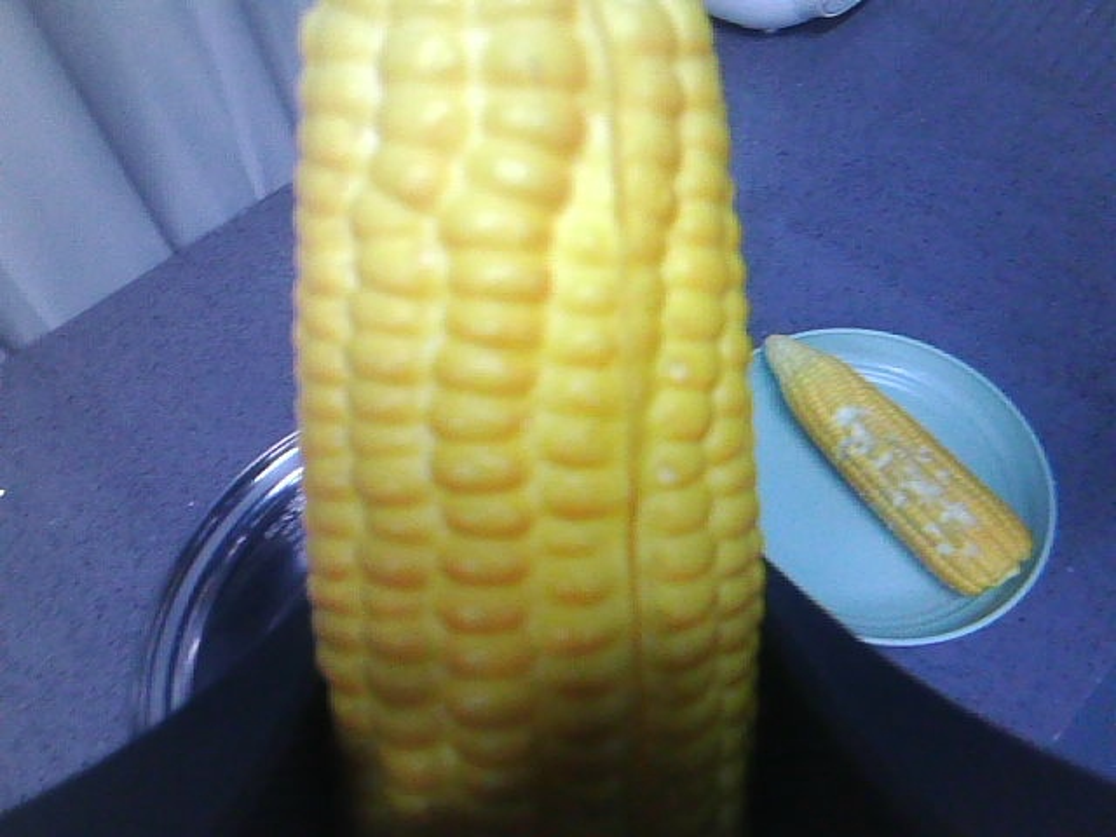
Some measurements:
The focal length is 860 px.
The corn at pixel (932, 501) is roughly 47 mm across.
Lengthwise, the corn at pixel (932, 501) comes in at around 172 mm.
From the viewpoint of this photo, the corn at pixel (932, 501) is 424 mm away.
